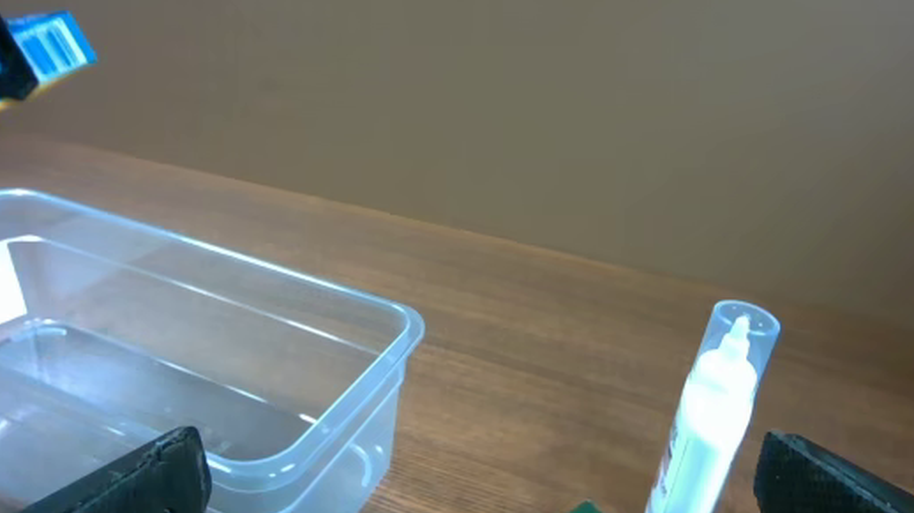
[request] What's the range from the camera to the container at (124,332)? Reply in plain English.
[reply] The depth of the container at (124,332) is 40cm.
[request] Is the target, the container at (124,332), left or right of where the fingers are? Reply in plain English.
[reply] To grasp the container at (124,332), the jaws have to slide left.
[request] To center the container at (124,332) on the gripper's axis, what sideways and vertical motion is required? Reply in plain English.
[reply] In the gripper's own frame, pointing the fingers straight at the container at (124,332) calls for a shift of 26cm left and 15cm down.
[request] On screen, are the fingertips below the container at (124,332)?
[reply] Yes.
